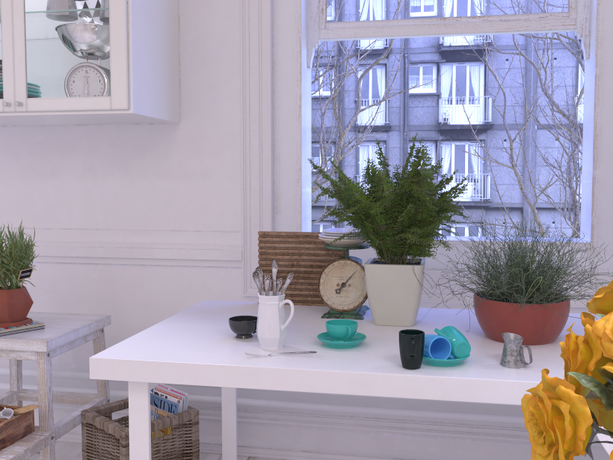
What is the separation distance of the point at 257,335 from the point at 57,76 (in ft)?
3.83

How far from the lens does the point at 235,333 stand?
5.55 feet

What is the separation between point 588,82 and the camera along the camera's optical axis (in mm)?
2326

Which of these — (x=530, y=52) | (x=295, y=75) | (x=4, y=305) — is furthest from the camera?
(x=530, y=52)

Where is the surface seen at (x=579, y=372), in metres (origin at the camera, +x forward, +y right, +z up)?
(0.48, 0.20, -0.10)

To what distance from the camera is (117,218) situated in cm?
259

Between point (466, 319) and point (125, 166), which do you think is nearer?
point (466, 319)

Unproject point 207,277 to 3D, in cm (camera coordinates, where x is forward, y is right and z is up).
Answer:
(253, -38, -18)

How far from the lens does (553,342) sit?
1.64 meters

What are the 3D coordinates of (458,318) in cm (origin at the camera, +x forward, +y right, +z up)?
(193, 44, -26)

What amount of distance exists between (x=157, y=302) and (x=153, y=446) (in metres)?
0.64

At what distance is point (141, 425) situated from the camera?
155 cm

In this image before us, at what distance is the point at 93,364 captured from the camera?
5.00 ft

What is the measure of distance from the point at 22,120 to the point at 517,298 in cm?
184

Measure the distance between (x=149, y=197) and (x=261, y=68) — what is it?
0.65m

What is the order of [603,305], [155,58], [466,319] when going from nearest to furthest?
[603,305]
[466,319]
[155,58]

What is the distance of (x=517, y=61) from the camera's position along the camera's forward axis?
539 cm

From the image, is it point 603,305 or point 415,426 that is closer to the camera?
point 603,305

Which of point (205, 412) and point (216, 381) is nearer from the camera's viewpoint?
point (216, 381)

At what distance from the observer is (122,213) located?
8.47 feet

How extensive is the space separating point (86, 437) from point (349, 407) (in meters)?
0.90

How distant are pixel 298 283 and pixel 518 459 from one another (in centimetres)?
101

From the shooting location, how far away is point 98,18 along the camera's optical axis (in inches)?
83.4
